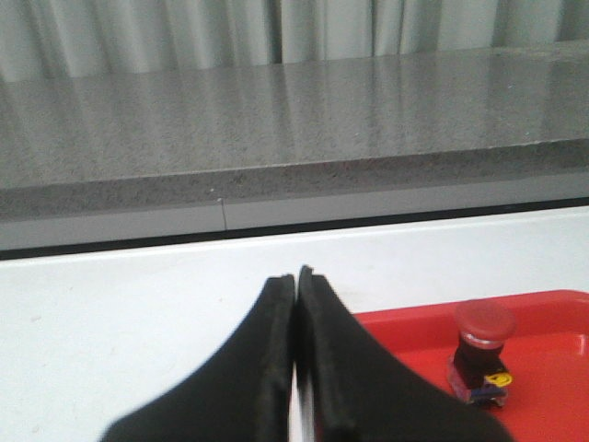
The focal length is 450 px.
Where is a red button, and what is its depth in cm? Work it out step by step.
Position in the image: (481, 318)
Edges: (456, 319), (514, 319)
Span in the image = 514 - 456 = 58 px
Real span ≈ 3.8 cm
Depth = focal length × real span / span in the image = 450 × 3.8 / 58 = 29.5 cm
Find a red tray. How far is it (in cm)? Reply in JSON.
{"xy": [545, 354], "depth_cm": 37.1}
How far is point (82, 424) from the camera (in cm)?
34.6
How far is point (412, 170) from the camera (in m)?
0.541
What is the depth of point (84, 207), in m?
0.535
